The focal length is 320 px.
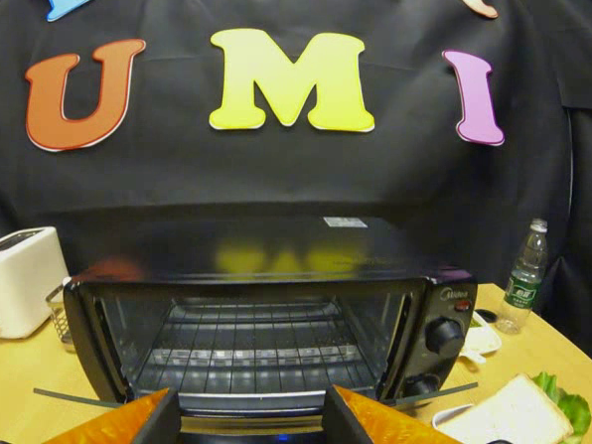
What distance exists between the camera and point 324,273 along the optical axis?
214mm

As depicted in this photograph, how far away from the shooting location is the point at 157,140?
553mm

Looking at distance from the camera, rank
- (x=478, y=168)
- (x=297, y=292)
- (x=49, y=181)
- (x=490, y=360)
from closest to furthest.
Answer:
(x=297, y=292) → (x=490, y=360) → (x=49, y=181) → (x=478, y=168)

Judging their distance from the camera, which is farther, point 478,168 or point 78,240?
point 478,168

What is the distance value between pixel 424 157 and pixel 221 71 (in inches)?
17.88

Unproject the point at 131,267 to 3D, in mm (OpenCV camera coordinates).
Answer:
(-126, 37, 218)

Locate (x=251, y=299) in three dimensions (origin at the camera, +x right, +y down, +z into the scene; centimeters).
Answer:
(-2.8, 5.6, 19.5)

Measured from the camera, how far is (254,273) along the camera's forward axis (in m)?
0.211

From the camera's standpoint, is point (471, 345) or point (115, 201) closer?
point (471, 345)

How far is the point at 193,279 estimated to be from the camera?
197 mm

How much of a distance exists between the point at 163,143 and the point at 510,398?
2.209 ft

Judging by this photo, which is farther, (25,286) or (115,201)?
(115,201)

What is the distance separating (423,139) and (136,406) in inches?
26.93

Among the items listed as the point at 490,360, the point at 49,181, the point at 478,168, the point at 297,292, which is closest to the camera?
the point at 297,292

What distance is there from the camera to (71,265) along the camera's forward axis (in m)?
0.549

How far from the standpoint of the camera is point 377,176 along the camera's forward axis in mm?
617

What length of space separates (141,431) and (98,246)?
0.588 meters

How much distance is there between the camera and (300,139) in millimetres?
591

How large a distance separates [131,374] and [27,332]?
273 millimetres

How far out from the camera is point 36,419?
18.7 cm

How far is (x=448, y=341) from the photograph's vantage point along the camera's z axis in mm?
206

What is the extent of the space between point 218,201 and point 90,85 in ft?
1.358

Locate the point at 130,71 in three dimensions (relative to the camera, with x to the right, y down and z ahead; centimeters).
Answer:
(-32.1, -37.3, 52.3)
